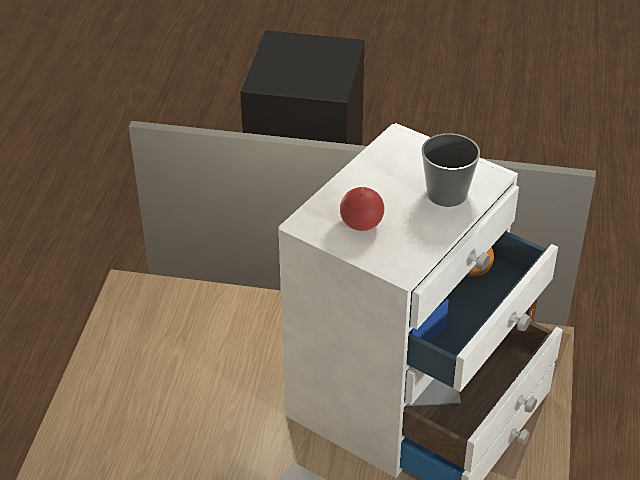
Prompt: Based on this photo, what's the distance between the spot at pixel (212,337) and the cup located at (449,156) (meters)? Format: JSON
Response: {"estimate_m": 0.64}

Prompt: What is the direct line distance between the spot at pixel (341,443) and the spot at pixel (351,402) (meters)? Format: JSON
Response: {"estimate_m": 0.12}

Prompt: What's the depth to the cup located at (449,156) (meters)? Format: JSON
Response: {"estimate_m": 1.86}

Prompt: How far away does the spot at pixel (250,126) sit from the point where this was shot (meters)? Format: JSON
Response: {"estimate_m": 3.25}

